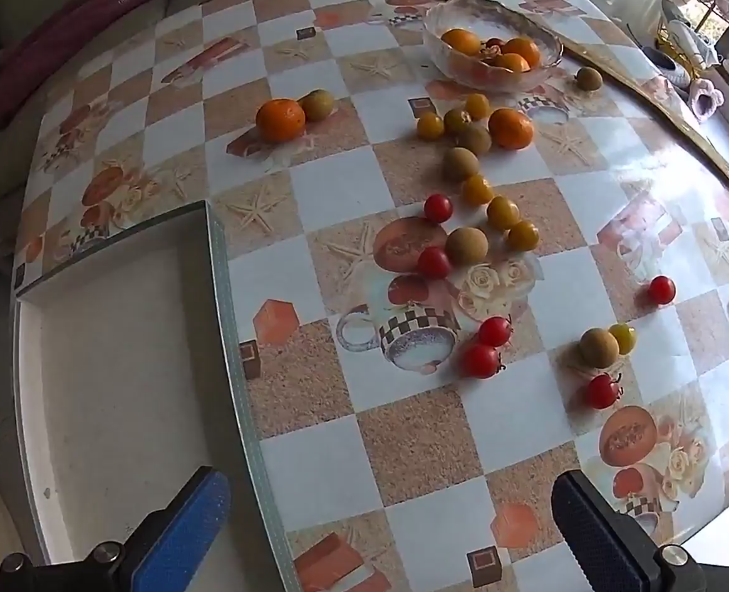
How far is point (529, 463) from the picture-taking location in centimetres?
21.5

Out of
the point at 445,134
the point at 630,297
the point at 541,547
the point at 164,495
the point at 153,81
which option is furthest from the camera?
the point at 153,81

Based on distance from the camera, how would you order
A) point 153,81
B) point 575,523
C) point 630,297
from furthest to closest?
point 153,81 > point 630,297 > point 575,523

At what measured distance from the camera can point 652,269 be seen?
0.251 m

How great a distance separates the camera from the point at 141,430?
0.231 metres

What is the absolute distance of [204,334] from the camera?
0.251m

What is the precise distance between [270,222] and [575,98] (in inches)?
12.26

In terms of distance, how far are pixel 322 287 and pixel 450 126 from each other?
0.532 ft

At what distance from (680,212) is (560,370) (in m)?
0.212

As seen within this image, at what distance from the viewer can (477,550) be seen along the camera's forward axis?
197 mm

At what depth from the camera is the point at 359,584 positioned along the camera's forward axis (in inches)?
7.71

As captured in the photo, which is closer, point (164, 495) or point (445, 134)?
point (164, 495)

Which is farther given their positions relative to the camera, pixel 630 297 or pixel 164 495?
pixel 630 297

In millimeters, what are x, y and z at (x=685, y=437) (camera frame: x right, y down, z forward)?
(244, 96, 205)

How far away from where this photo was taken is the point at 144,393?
239 mm

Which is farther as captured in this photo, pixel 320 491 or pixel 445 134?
pixel 445 134

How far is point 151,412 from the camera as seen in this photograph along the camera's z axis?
23.5 cm

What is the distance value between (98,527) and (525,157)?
0.450 meters

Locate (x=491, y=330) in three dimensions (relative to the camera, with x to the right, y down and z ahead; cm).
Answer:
(7.8, 2.0, 22.9)

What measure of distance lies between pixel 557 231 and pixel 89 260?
36.9 centimetres

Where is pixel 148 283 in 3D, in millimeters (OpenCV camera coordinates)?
(-166, -16, 267)

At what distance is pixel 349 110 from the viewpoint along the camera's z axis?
0.309 meters

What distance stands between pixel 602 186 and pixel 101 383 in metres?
0.433
